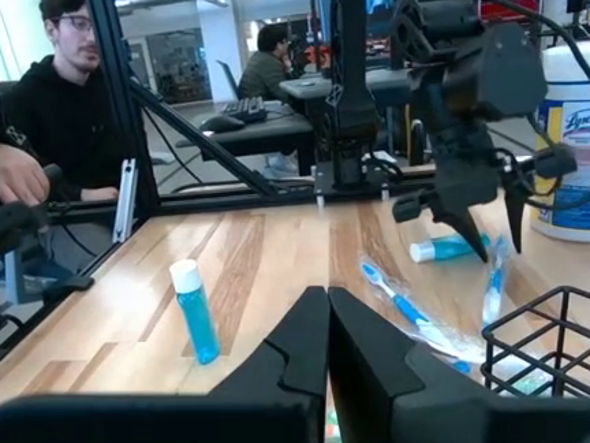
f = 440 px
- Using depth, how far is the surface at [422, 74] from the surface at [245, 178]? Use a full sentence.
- The straight-line distance between the surface at [422, 74] and the surface at [245, 178] is 37.7 cm.
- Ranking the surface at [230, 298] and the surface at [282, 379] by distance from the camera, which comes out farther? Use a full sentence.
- Given the surface at [230, 298] and the surface at [282, 379], the farther one from the lens is the surface at [230, 298].
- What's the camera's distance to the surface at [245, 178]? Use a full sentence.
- The range from the camera to the surface at [245, 178] is 75.9 cm.
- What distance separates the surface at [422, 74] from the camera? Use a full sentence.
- Measured from the camera, the surface at [422, 74] is 45.8 cm away.
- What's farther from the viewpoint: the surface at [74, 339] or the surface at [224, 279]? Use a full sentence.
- Of the surface at [74, 339] and the surface at [224, 279], the one sitting further away is the surface at [224, 279].
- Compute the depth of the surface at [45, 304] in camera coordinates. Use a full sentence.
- From the lens, the surface at [45, 304] is about 52.1 cm away.
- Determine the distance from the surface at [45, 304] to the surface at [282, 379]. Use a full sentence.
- The Euclidean distance from the surface at [45, 304] to the surface at [282, 379] measures 55.2 cm.
